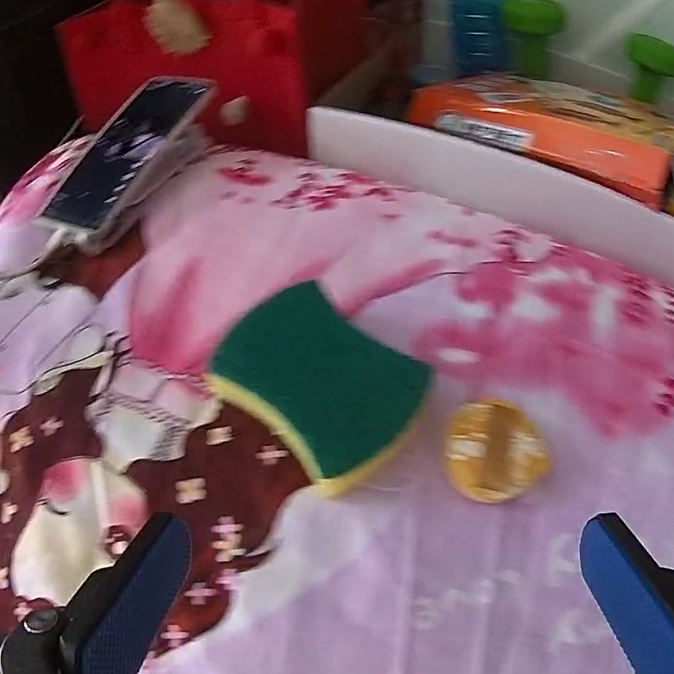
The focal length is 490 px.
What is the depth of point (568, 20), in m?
0.44
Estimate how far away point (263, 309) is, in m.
0.24
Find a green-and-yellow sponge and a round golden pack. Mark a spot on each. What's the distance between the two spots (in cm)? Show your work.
Green-and-yellow sponge: at (321, 387), depth ≈ 22.0 cm
Round golden pack: at (494, 451), depth ≈ 22.5 cm
Difference across the image ≈ 8.6 cm
Depth difference = 22.5 - 22.0 = 0.5 cm
Total distance = sqrt(difference across the image^2 + depth difference^2) = sqrt(8.6^2 + 0.5^2) = 8.6 cm
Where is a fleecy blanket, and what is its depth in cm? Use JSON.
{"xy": [385, 630], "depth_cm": 19.3}
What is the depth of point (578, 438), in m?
0.25
